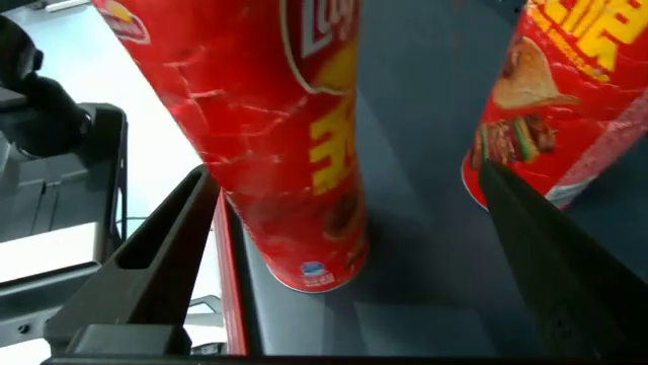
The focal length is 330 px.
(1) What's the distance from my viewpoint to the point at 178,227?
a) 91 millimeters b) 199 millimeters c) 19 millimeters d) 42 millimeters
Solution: a
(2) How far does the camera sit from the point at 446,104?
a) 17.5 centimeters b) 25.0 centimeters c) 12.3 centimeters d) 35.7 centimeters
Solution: b
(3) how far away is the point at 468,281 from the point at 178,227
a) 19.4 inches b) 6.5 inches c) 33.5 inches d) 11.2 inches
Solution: b
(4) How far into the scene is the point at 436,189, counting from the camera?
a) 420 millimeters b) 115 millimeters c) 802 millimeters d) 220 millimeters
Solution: d
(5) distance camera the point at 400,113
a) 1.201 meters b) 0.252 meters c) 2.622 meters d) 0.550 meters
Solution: b
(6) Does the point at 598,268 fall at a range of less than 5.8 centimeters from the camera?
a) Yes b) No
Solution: b
